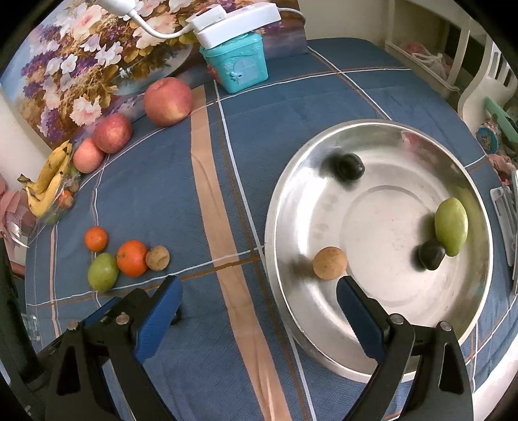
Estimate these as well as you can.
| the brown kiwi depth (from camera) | 0.14 metres |
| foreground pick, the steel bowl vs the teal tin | the steel bowl |
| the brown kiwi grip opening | 0.03 metres |
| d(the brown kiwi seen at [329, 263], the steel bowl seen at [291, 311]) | 0.05 metres |
